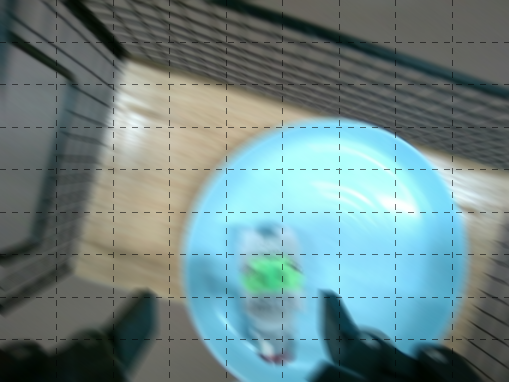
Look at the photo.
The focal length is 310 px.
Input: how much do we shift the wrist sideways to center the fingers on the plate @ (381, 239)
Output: right: 4 inches
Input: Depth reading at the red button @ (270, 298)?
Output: around 7 inches
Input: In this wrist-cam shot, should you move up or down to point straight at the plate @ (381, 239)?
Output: up
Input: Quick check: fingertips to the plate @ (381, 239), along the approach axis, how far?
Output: around 2 inches
